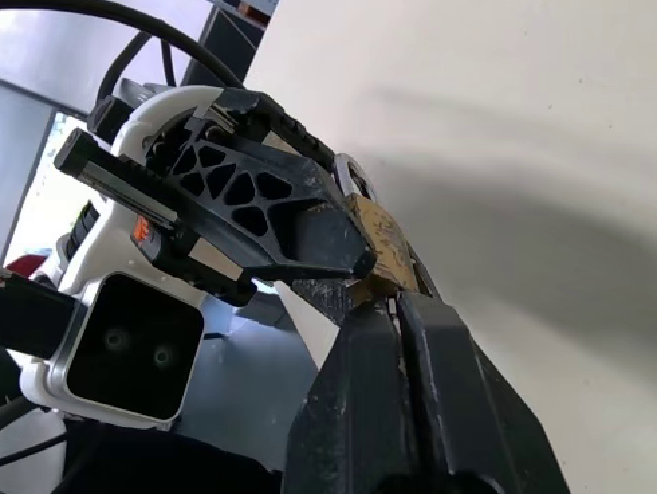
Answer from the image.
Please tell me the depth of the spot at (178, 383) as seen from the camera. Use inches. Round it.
Roughly 7 in from the viewpoint.
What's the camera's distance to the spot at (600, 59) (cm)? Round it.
Depth: 21 cm.
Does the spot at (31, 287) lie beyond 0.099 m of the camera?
yep
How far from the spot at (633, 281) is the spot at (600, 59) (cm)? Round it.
About 9 cm, straight-line.
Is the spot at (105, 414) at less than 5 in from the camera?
nope
